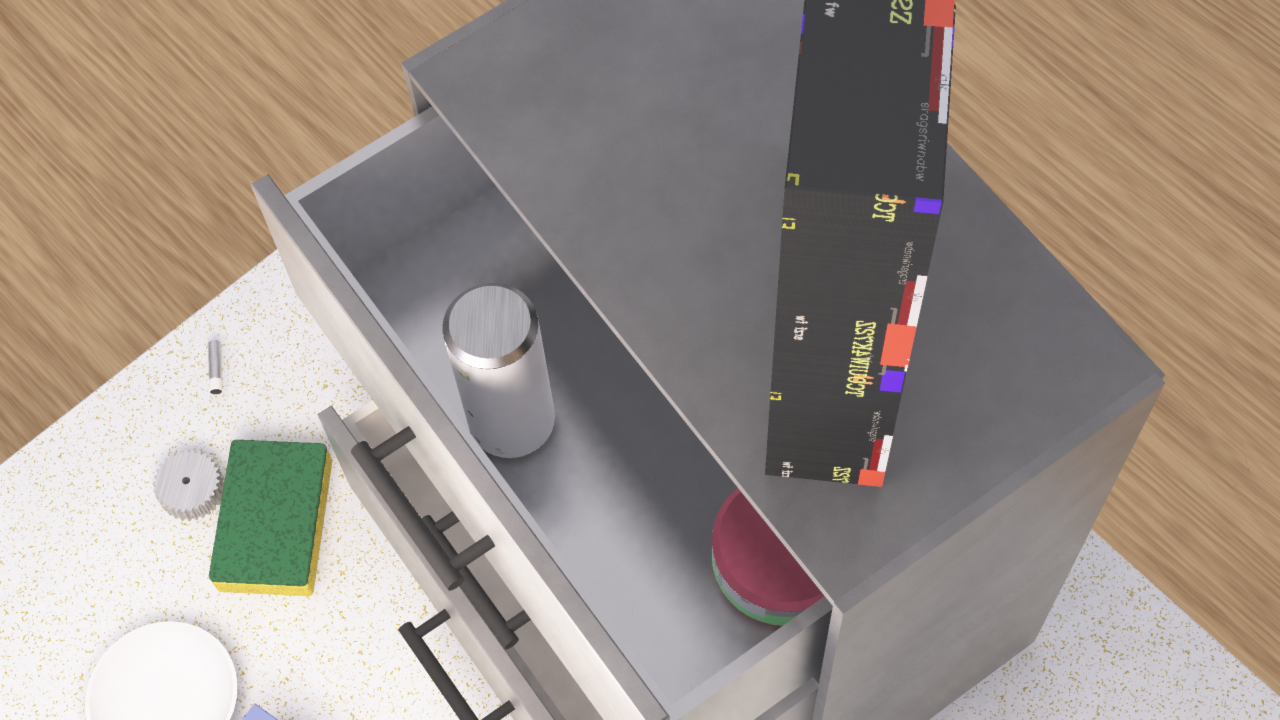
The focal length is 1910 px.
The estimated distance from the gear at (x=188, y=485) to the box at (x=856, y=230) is eighty-five centimetres.
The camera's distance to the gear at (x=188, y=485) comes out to one hundred forty-seven centimetres.
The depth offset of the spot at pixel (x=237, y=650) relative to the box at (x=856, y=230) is sixty-eight centimetres.
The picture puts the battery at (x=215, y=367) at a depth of one hundred fifty-three centimetres.
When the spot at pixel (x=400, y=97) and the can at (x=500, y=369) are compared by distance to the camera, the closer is the can at (x=500, y=369).
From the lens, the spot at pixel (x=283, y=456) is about one hundred forty-seven centimetres away.
